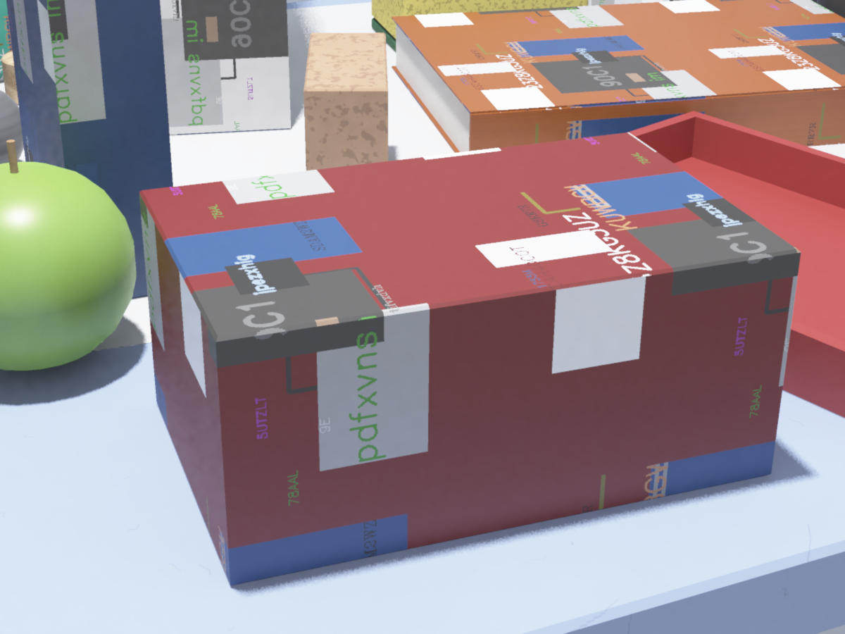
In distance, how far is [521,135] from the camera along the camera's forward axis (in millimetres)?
632

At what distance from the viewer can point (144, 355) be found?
48.3 centimetres

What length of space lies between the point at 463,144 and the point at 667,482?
0.894ft

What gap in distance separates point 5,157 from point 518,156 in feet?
0.842

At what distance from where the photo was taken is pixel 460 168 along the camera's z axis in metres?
0.441

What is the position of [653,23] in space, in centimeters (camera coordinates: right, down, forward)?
(11.7, -14.9, 75.0)

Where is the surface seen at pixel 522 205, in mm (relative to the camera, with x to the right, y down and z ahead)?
(28, -31, 415)

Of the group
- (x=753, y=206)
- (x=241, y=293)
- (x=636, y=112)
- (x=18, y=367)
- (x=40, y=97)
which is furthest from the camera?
(x=636, y=112)

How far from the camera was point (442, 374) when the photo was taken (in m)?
0.367

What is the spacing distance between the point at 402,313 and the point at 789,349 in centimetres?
15.8

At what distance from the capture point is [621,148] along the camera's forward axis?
1.500 ft

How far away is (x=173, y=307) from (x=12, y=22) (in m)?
0.199

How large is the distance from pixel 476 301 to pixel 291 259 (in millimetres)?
52

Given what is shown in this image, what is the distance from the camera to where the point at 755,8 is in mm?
779

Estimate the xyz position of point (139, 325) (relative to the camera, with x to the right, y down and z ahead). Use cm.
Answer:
(-9.6, 0.3, 50.2)

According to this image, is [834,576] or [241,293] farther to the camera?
[834,576]

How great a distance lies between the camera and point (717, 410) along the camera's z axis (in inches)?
15.87

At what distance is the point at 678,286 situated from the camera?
38.0 centimetres

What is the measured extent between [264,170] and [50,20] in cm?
17.7

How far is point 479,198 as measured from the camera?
42.0cm

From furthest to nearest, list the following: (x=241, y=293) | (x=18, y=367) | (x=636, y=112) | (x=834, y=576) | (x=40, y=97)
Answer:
(x=636, y=112), (x=40, y=97), (x=18, y=367), (x=834, y=576), (x=241, y=293)

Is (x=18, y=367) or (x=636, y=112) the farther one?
(x=636, y=112)

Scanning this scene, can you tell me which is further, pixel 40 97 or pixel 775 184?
pixel 775 184
